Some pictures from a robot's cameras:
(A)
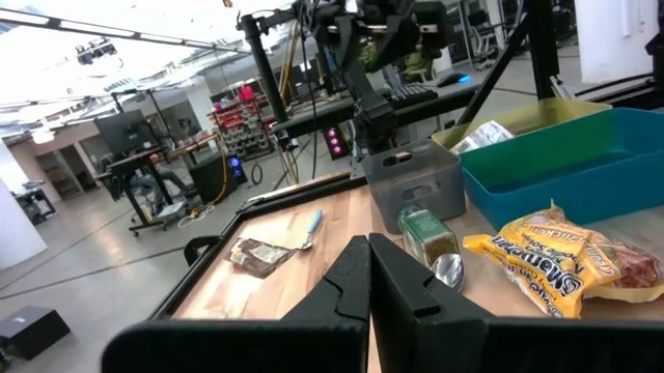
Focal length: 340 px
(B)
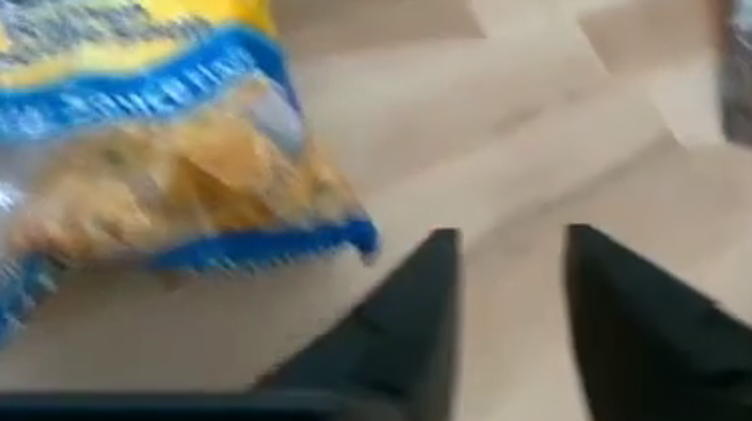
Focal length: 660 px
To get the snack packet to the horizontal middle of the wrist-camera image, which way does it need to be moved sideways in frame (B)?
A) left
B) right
B
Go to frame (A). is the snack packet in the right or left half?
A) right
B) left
A
